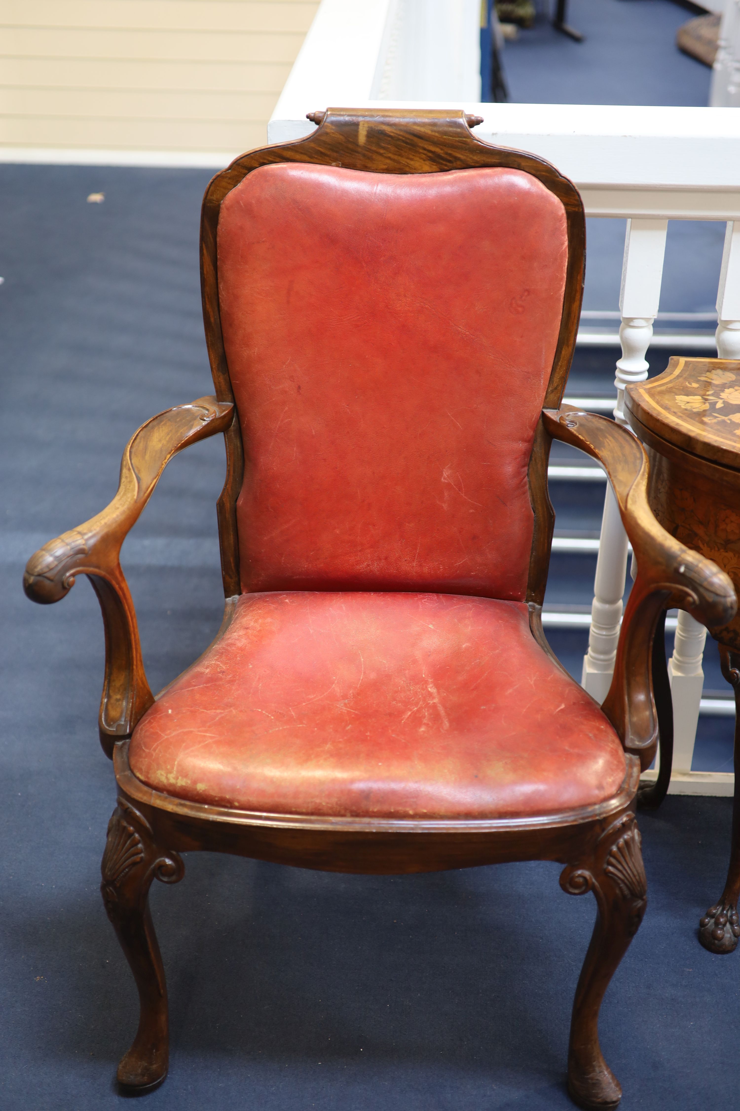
**Question:** Distance of the dark wood furniture leg at (140, 937) from the lens?
**Answer:** 166 cm.

**Question:** Find the true width of the red leather back cushion at (388, 373).
**Answer:** 40 cm.

**Question:** Tell me the distance from the viewpoint to the red leather seat cushion at (379, 712).
**Answer:** 165 cm.

**Question:** How far back from the lens is the red leather back cushion at (388, 373)?
**Answer:** 184 cm.

